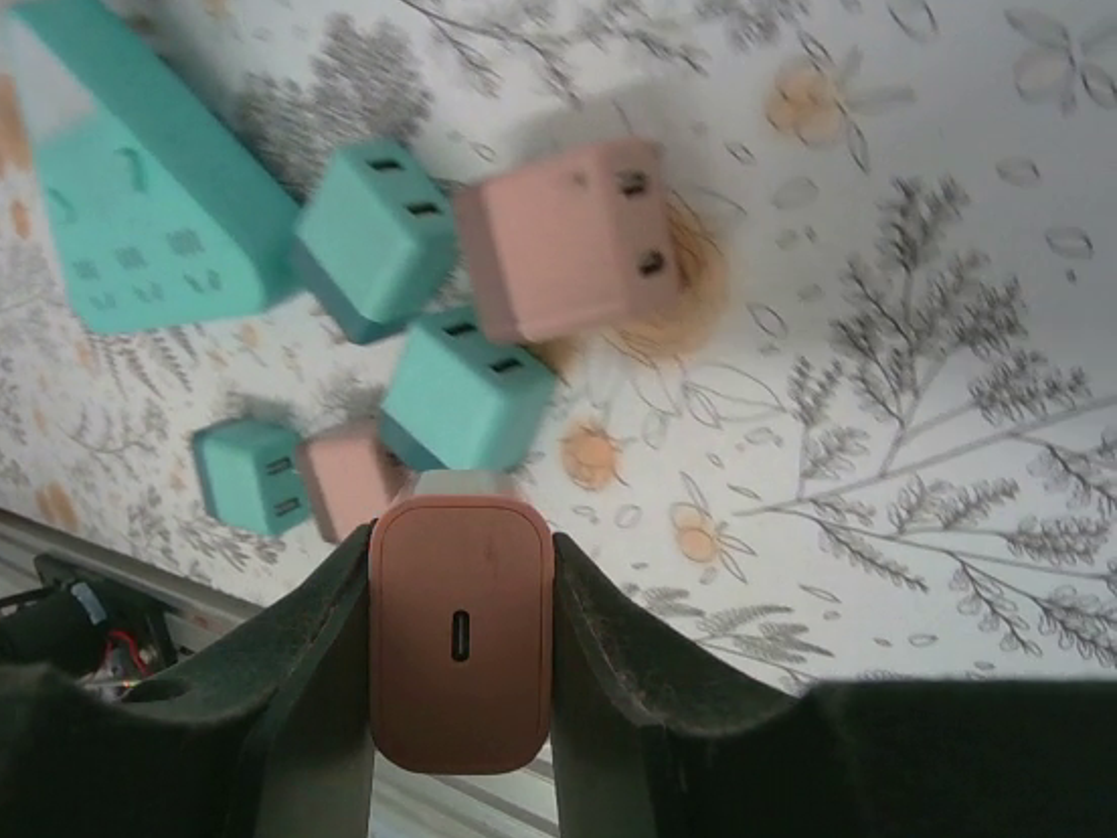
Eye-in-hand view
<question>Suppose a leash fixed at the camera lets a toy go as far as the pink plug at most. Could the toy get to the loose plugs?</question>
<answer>no</answer>
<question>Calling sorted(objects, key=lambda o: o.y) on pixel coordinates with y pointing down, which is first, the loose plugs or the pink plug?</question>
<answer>the loose plugs</answer>
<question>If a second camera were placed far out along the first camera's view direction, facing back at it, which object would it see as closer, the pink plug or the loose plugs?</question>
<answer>the loose plugs</answer>
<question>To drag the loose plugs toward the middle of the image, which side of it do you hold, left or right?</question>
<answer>right</answer>
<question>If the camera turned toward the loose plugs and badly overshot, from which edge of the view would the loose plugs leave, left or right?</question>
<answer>right</answer>
